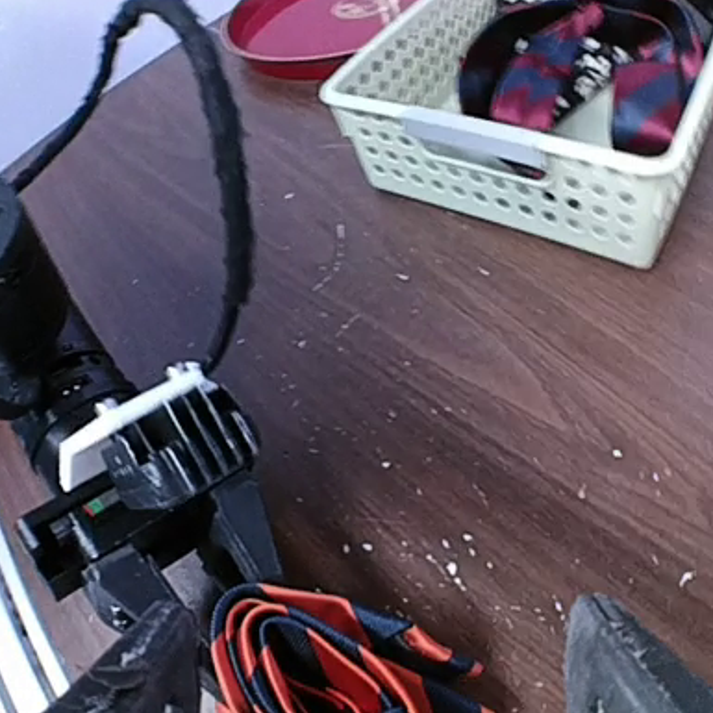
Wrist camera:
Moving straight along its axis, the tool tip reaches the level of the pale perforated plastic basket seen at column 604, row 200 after 22.9cm.
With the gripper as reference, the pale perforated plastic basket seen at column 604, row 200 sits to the right.
